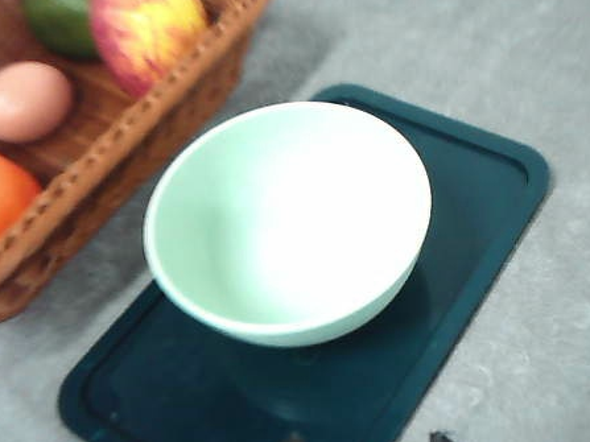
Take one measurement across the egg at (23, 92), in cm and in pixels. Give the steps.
Actual span ≈ 4.9 cm
Opposite edges: (23, 62), (23, 141)
Span in pixels = 141 − 62 = 79 px
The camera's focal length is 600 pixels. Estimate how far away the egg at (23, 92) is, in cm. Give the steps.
Distance = focal length × actual span ÷ span in pixels = 600 × 4.9 ÷ 79 = 37.2 cm
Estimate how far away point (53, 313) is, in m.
0.338
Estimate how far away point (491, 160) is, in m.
0.355
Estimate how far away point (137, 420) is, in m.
0.298
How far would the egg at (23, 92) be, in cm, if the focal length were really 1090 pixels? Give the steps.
Distance = focal length × actual span ÷ span in pixels = 1090 × 4.9 ÷ 79 = 67.6 cm
